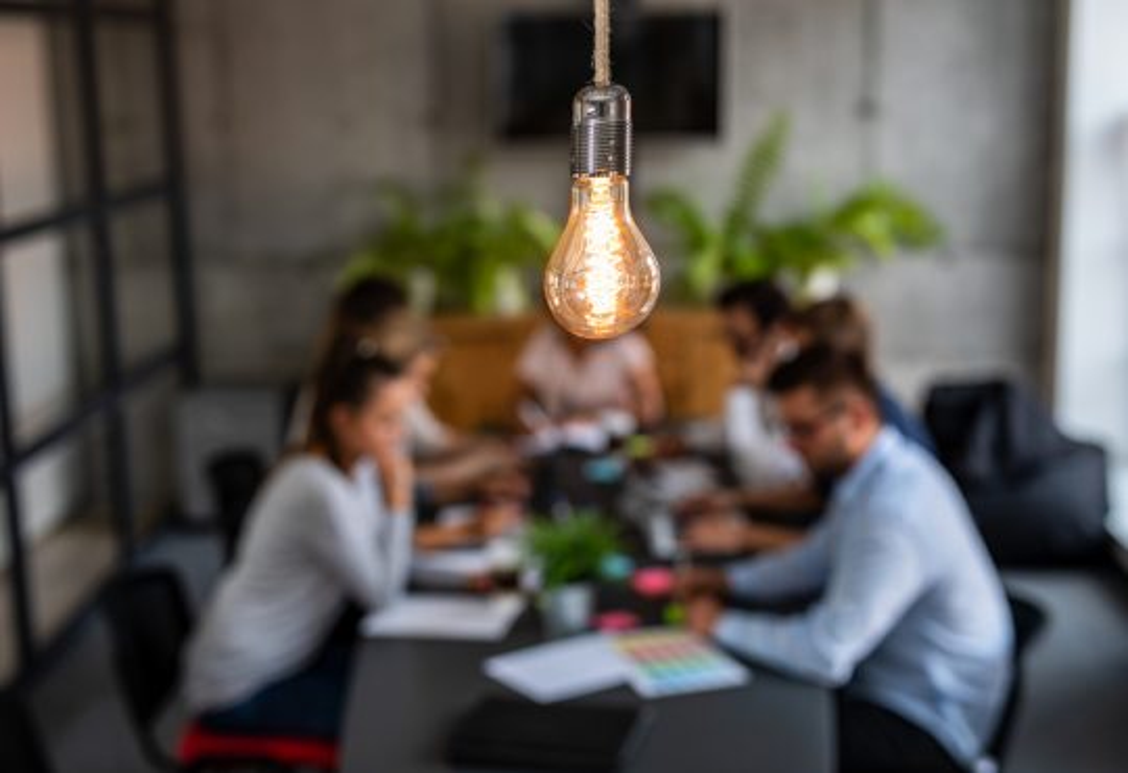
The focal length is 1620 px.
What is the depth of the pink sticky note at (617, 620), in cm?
423.8
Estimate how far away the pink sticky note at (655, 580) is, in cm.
456.2
